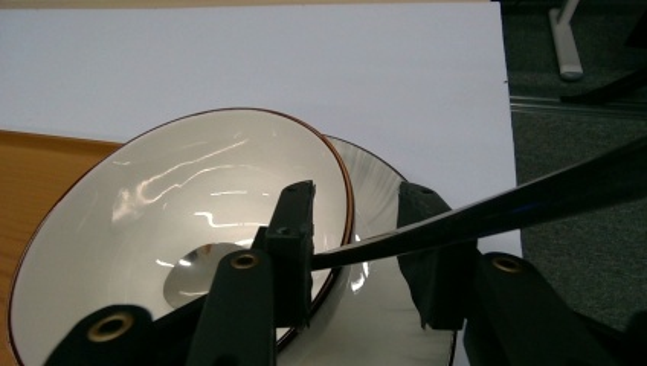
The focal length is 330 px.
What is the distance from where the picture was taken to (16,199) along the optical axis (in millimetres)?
231

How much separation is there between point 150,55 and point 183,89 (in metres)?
0.087

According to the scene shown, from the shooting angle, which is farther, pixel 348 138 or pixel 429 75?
pixel 429 75

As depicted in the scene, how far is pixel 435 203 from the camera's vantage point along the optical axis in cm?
8.3

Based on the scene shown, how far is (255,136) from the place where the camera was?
0.482ft

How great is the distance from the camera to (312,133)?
0.431ft

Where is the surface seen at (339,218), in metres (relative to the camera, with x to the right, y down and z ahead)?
(0.005, 0.011, 0.105)

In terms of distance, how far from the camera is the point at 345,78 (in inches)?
10.72

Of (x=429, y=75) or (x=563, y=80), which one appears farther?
(x=563, y=80)

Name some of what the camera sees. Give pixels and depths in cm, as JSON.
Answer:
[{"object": "spoon handle", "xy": [533, 203], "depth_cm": 4.4}, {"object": "bowl", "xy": [191, 189], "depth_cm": 15.9}]

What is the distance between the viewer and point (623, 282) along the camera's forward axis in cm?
81.0

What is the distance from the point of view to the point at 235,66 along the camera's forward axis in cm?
30.7

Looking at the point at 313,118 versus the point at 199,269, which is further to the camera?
the point at 313,118

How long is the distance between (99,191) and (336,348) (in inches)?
4.68

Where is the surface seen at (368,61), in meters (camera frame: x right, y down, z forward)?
(0.039, -0.104, 0.283)

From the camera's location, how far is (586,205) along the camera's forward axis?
0.129 feet

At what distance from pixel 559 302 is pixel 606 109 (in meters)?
1.497

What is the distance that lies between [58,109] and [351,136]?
0.911 ft
